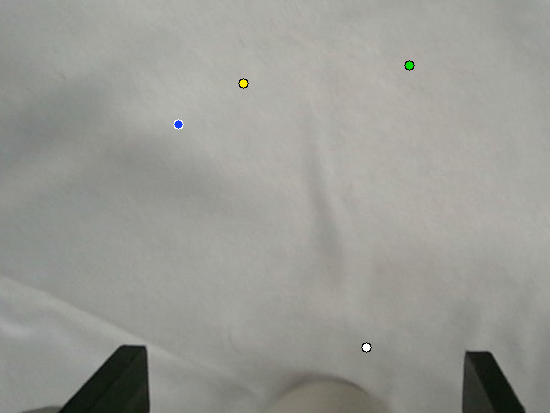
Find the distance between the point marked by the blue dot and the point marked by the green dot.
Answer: Around 5.4in, point to point.
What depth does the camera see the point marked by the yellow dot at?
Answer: Its depth is about 12.1in.
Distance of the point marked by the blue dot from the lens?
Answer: That's 12.3in.
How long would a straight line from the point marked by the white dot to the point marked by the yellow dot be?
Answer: The distance is about 7.0in.
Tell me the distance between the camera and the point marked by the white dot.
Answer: Maybe 13.2in.
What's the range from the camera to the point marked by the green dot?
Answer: Roughly 11.9in.
